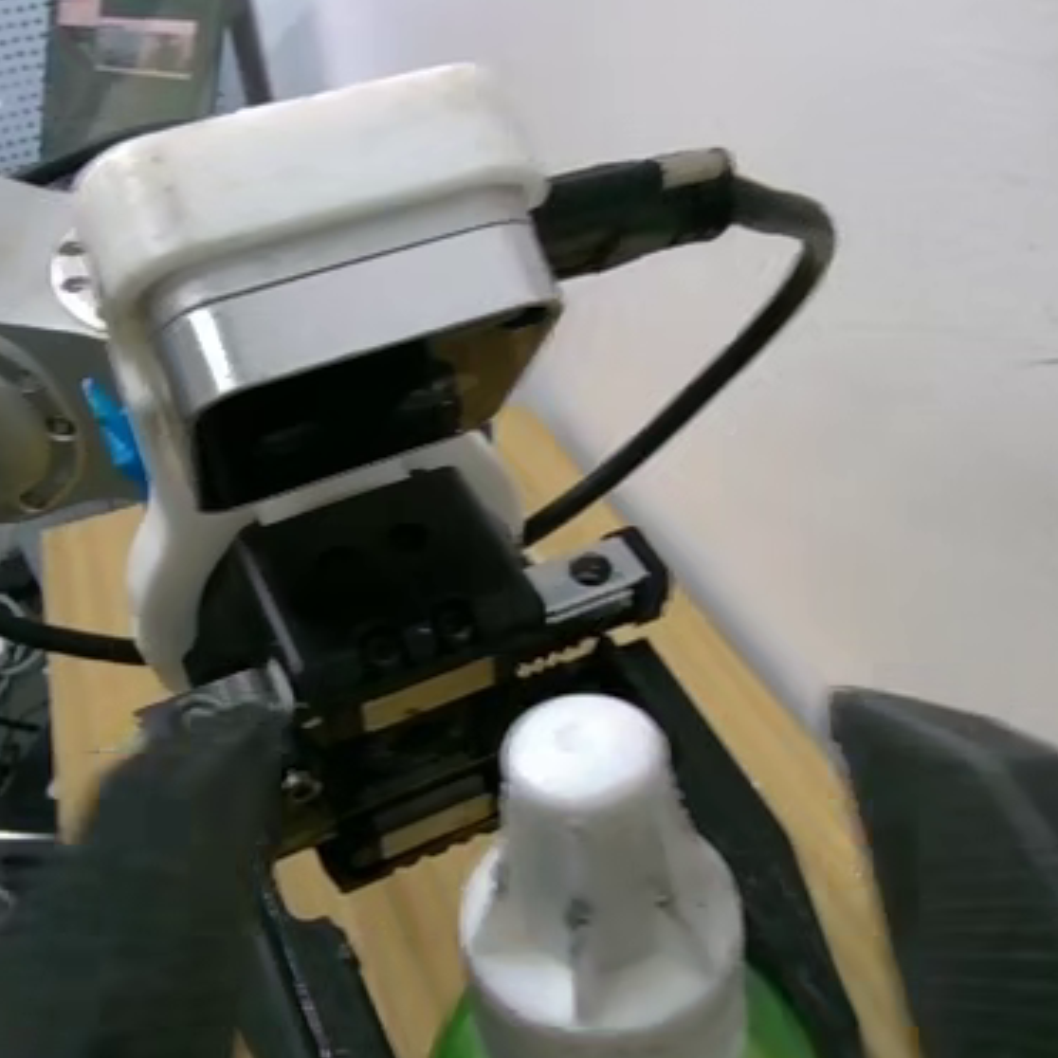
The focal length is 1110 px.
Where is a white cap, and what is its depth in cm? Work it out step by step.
Position in the image: (598, 922)
Endpoints: (465, 947), (735, 891)
Apparent span = √((735 - 465)² + (947 - 891)²) = 276 px
True span ≈ 2.4 cm
Distance from the camera = focal length × true span / apparent span = 1110 × 2.4 / 276 = 9.7 cm
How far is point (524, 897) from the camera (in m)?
0.090
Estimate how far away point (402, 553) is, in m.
0.145
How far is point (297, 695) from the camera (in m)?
0.136
